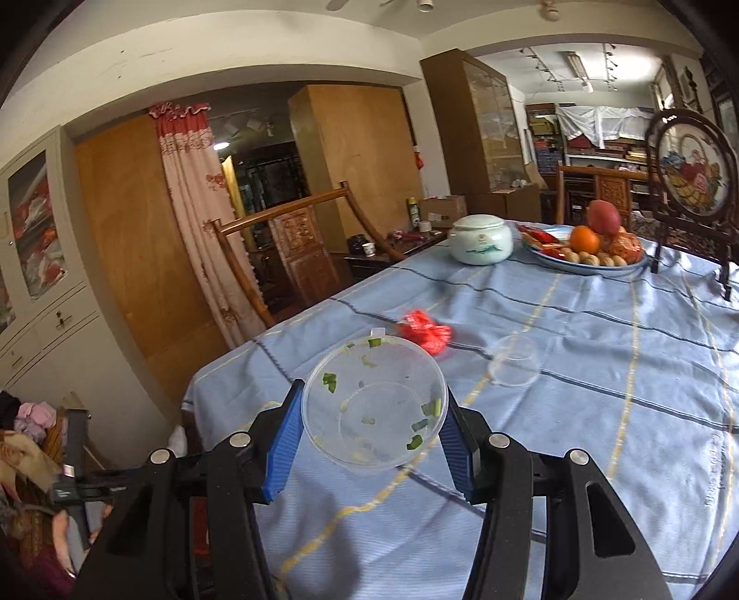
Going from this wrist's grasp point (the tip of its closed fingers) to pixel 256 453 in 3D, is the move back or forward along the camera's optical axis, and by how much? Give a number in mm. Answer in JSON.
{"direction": "back", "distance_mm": 55}

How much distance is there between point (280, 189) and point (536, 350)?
412.4cm

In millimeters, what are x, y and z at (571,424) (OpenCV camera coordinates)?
(176, 97, 192)

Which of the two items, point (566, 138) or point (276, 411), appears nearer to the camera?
point (276, 411)

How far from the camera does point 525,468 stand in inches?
2.49

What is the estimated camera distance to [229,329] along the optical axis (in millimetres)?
1620

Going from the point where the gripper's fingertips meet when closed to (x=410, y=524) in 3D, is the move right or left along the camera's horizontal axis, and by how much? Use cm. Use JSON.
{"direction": "right", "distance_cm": 2.6}

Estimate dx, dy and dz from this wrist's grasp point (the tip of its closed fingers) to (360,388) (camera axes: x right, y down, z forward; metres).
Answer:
(-0.006, -0.003, -0.005)

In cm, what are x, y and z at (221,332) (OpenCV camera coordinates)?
(-93.9, 11.1, 161.0)

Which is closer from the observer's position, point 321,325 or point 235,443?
point 235,443

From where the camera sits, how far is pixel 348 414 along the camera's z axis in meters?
0.117

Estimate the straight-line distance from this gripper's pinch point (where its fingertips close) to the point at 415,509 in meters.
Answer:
0.118

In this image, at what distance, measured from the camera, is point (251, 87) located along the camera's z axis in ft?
4.529

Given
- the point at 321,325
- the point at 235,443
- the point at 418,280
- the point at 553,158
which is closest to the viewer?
the point at 235,443

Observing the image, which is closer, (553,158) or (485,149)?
(485,149)

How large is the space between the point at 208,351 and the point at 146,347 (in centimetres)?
42.1

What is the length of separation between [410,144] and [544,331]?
2628mm

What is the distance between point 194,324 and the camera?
148.4 cm

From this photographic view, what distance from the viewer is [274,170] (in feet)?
11.606

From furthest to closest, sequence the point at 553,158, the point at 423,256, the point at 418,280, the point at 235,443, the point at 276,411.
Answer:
1. the point at 553,158
2. the point at 423,256
3. the point at 418,280
4. the point at 276,411
5. the point at 235,443

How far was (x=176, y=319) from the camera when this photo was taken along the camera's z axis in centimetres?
140.5

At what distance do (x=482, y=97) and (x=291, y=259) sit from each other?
7.916 ft

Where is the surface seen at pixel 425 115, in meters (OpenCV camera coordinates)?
(0.499, -1.857, 2.145)

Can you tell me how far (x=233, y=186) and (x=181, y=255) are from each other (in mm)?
2458

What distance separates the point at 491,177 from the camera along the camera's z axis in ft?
7.006

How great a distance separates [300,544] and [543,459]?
0.556 feet

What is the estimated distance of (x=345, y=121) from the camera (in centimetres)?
184.7
